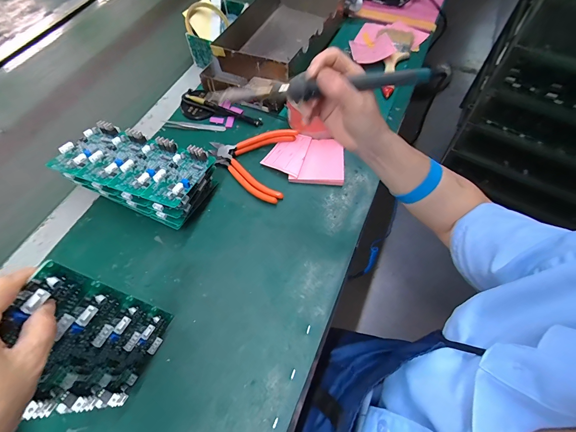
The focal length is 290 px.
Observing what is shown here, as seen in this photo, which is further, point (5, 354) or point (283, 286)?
point (283, 286)

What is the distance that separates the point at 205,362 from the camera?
34.6cm

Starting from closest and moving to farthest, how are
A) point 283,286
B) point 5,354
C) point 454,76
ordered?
point 5,354 < point 283,286 < point 454,76

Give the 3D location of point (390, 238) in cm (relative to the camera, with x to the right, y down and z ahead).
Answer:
(39.6, 8.8, 112.4)

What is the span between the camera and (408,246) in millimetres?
1119

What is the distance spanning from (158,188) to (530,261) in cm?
40.2

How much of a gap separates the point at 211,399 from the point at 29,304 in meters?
0.22

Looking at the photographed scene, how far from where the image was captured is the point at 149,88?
60.4 cm

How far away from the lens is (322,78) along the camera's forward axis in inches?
10.00

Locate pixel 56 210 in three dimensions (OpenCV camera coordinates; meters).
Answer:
(-0.354, -0.008, 0.448)

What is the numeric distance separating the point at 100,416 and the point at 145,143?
1.118ft

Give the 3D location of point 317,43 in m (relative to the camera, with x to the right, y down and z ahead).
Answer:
(0.054, -0.319, 0.540)

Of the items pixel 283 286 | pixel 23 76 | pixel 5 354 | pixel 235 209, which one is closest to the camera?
pixel 5 354

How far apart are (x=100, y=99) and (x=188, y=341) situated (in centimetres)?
51.5

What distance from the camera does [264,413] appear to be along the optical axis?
1.041ft

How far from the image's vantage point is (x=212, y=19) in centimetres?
57.0

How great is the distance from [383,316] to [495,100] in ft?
2.57

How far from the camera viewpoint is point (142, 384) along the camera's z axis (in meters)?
0.33

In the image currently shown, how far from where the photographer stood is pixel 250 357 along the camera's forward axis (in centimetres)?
34.7

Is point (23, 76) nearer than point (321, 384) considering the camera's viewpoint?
No

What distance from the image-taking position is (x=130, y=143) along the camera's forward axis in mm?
426

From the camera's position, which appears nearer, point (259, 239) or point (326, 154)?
point (259, 239)

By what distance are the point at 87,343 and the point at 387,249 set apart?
106.2cm
